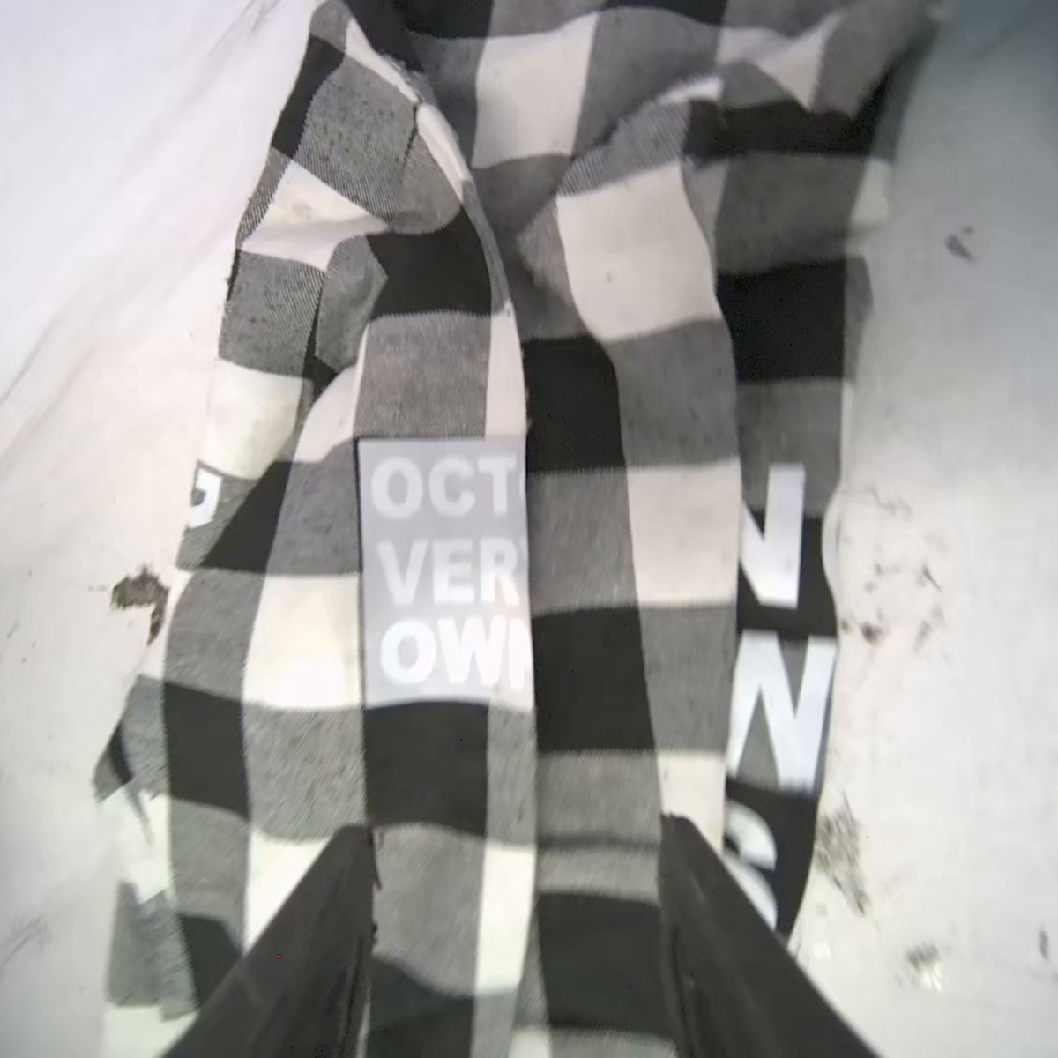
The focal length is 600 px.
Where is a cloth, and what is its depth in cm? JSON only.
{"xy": [568, 192], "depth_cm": 18.0}
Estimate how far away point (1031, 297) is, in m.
0.170
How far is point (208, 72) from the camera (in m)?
0.239
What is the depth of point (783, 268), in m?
0.178
